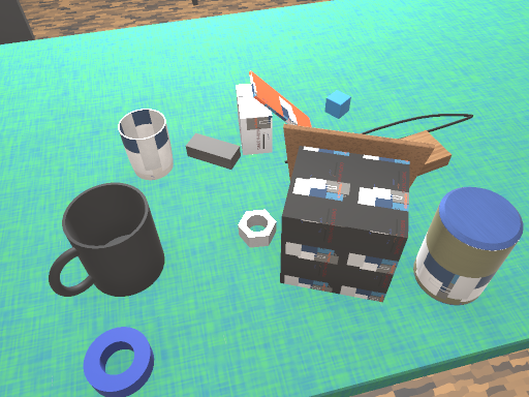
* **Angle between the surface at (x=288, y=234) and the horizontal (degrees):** 90
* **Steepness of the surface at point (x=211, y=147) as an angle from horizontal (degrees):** 1
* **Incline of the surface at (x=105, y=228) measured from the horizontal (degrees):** 90
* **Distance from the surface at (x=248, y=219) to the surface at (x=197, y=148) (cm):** 14.0
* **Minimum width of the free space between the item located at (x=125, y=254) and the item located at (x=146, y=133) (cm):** 8.5
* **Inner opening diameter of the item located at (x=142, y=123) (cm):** 5.5
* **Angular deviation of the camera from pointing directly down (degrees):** 41
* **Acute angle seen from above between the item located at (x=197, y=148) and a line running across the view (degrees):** 24
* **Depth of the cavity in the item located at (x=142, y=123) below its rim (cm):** 7.1
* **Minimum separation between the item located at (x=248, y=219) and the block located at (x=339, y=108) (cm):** 21.8
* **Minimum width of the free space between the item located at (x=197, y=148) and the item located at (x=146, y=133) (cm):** 2.0
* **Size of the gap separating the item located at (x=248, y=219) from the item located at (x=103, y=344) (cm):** 15.1
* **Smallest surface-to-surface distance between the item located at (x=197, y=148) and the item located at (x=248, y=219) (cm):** 9.1
